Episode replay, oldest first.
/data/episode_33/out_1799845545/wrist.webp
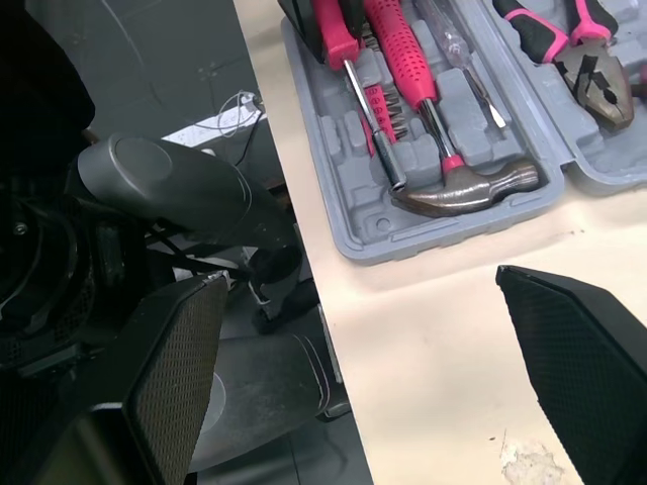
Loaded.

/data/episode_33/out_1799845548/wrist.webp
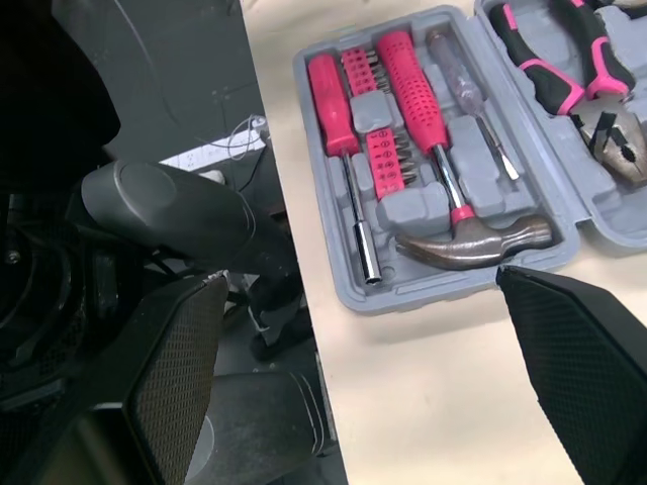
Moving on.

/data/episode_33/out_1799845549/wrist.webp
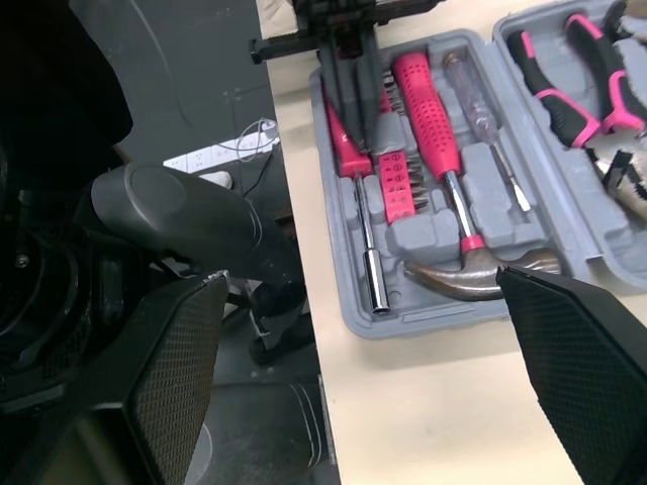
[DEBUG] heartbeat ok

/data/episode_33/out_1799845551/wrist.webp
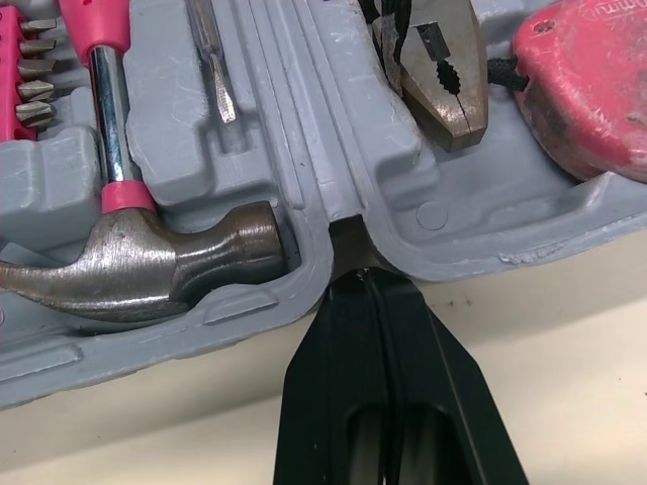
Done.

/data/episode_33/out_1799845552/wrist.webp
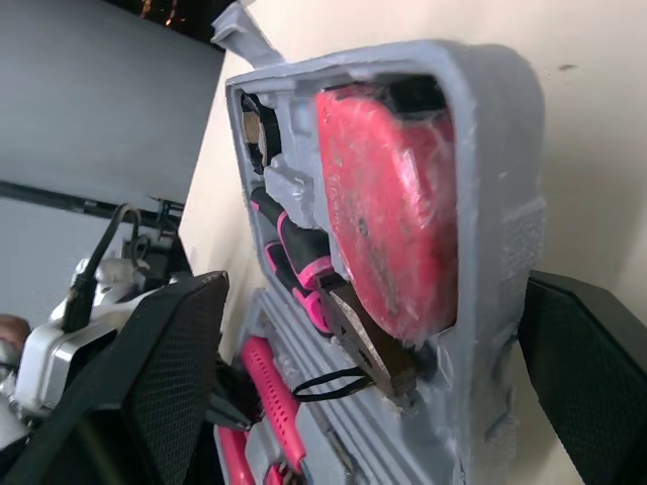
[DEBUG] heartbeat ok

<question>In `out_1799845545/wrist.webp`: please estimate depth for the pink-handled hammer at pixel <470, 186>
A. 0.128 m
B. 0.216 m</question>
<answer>B</answer>
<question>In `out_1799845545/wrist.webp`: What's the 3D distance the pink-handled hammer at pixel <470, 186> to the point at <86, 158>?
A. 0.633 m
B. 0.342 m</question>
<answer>B</answer>
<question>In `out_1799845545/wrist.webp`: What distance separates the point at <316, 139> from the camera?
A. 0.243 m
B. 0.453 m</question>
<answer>A</answer>
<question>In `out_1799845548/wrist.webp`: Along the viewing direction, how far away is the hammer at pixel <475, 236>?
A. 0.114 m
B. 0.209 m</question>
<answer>B</answer>
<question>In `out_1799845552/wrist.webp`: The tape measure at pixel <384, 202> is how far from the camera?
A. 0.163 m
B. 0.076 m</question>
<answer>B</answer>
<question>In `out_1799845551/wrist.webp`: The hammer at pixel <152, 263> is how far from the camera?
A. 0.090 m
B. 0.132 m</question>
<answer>A</answer>
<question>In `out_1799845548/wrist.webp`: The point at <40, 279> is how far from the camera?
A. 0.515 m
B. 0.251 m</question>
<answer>B</answer>
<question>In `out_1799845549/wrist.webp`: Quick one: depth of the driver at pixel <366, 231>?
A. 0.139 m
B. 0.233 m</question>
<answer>B</answer>
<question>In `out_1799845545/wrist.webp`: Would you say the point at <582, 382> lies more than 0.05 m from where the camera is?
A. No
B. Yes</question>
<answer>B</answer>
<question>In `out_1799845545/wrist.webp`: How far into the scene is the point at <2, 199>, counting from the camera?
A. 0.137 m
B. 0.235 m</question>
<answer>B</answer>
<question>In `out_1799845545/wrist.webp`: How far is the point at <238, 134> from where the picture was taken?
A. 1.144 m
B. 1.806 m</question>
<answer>A</answer>
